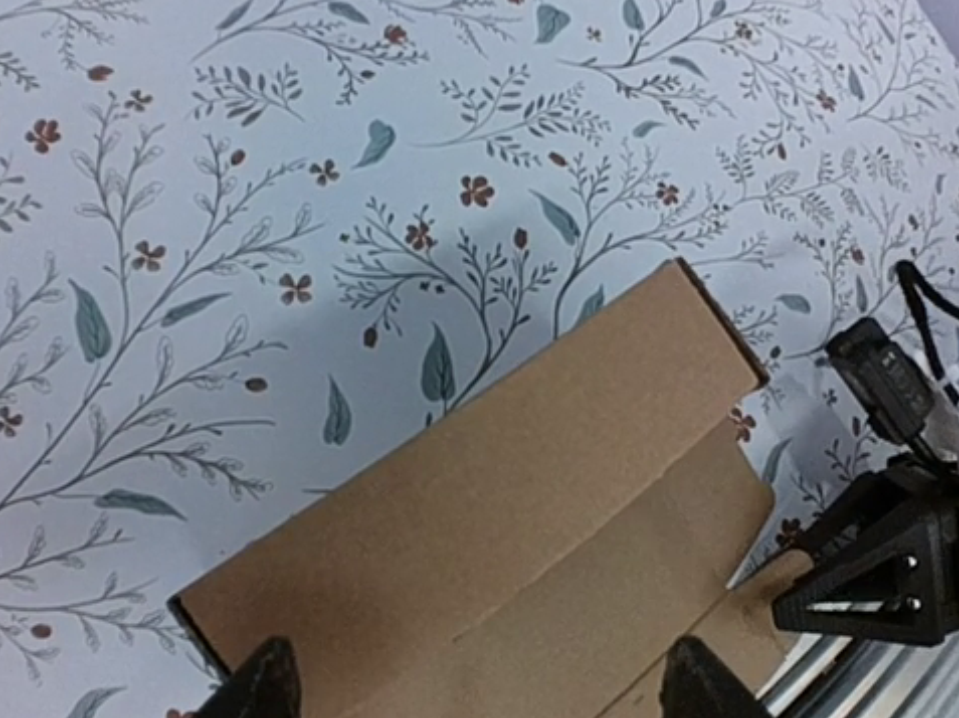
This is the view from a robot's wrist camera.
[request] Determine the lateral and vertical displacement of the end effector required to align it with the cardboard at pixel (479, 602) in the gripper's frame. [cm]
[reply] Left 0.1 cm, down 4.4 cm.
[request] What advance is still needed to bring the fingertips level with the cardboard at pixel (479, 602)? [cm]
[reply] About 5.5 cm.
